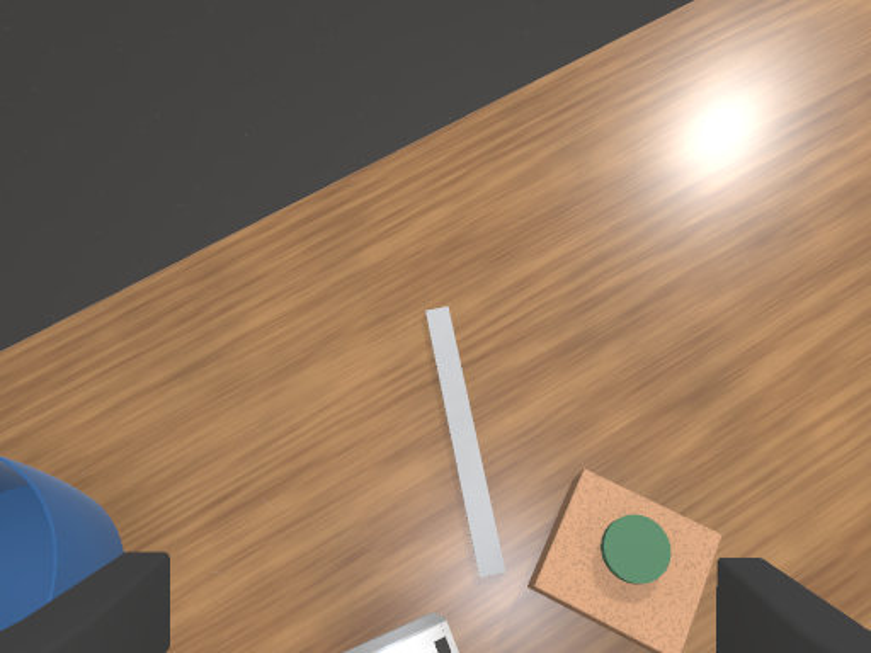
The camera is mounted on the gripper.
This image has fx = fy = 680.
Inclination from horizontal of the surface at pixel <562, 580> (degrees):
0 degrees
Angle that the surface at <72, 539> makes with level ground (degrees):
89 degrees
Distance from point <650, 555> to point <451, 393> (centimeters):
12.1 cm
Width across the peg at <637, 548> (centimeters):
2.8 cm
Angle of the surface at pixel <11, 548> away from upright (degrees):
90 degrees
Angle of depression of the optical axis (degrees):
69 degrees
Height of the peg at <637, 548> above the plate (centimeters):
0.7 cm
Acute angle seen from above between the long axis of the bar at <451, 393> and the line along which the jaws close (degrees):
79 degrees
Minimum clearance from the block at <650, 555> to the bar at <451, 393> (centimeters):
1.2 cm
